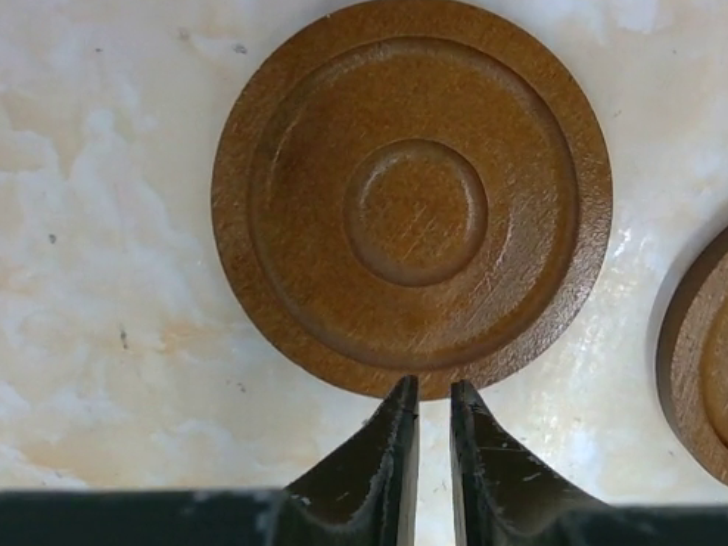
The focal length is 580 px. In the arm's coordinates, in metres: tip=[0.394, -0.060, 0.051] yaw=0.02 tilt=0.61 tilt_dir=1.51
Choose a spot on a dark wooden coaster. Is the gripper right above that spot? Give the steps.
Dark wooden coaster: at (413, 180)
Going straight down, the gripper lands at: (431, 361)
Offset right in the picture ≈ -0.005 m
Offset up in the picture ≈ 0.053 m
Picture right, in the arm's axes = (cos(yaw), sin(yaw)) = (cos(0.02), sin(0.02)) = (1.000, 0.020)
Picture up, in the arm's axes = (-sin(yaw), cos(yaw)) = (-0.020, 1.000)
Move = offset right × picture right + offset up × picture up = -0.005 × (1.000, 0.020) + 0.053 × (-0.020, 1.000) = (-0.006, 0.053) m
New position = tip + move = (0.394, -0.060) + (-0.006, 0.053) = (0.388, -0.007) m
Length of the move = √((-0.006)² + 0.053²) = 0.053 m
Lined up (within 0.02 m)? 0.053 ≥ 0.02, so no
